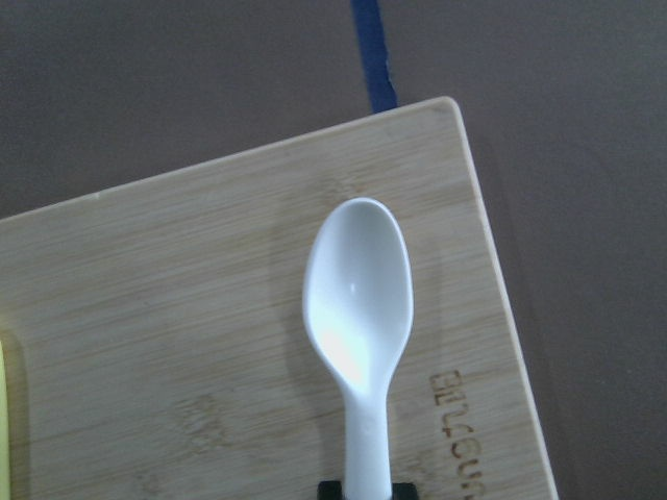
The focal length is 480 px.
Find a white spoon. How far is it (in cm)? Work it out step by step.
Pixel: (357, 285)
Edge pixels: (315, 348), (403, 348)
Size in the image = 403 - 315 = 88 px
Physical size ≈ 2.6 cm
Depth = focal length * physical size / size in the image = 480 * 2.6 / 88 = 14.2 cm
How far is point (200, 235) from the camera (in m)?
0.16
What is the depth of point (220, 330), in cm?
16.1
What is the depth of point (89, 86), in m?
0.17
